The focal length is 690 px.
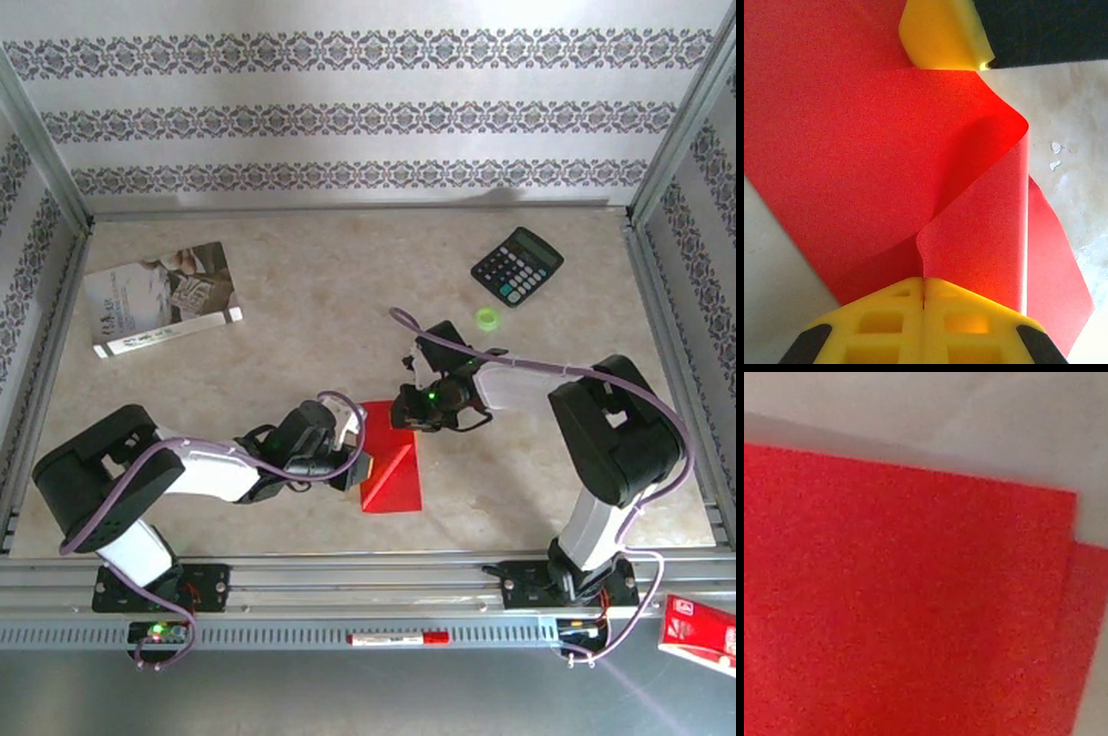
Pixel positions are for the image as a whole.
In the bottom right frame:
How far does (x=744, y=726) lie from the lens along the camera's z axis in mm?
95

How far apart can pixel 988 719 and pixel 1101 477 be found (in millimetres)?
30

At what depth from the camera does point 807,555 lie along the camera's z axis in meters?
0.08

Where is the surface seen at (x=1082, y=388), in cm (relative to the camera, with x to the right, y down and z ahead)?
(1.4, -1.5, 6.6)

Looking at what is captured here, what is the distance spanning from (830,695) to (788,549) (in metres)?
0.02

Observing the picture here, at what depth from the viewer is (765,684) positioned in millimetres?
91

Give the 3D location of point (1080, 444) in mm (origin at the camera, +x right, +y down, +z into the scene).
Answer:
(14, -10, 68)

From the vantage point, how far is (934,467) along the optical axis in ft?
0.24

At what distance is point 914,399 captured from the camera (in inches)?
2.85

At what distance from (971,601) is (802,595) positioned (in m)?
0.02

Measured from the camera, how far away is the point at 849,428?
76 millimetres

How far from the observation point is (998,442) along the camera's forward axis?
0.07m

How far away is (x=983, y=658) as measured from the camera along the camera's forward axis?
77 mm

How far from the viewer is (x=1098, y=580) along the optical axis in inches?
2.79

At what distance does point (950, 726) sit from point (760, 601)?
0.093 ft

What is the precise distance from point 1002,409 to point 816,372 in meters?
0.02

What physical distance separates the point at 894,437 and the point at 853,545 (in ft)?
0.04

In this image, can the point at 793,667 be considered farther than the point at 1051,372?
Yes

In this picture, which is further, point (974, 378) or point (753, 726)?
point (753, 726)

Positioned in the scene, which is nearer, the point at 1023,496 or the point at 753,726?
the point at 1023,496

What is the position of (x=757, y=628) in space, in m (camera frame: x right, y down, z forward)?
(-0.022, 0.010, 0.089)
